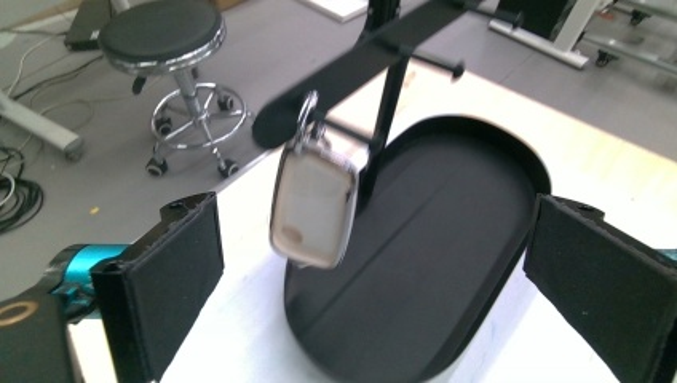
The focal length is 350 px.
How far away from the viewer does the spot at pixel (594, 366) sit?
25.7 centimetres
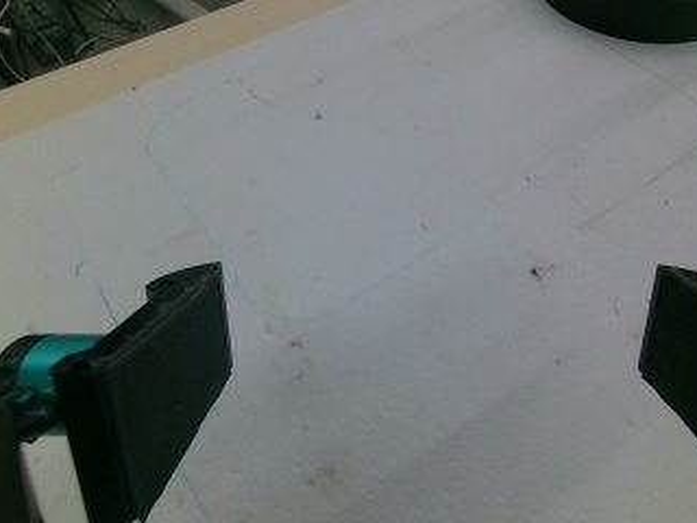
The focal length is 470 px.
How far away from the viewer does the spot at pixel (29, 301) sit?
23.3 centimetres
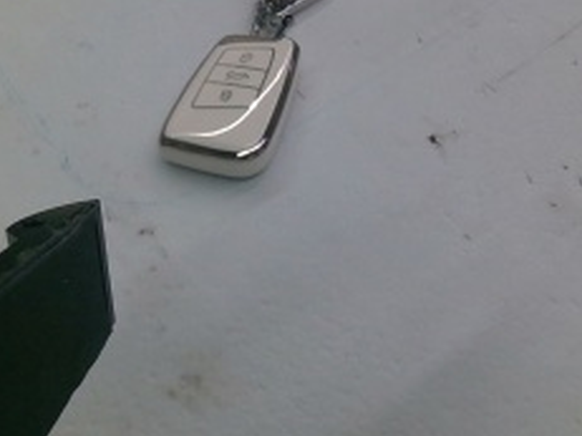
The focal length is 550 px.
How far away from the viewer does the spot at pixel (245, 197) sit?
20.0 centimetres
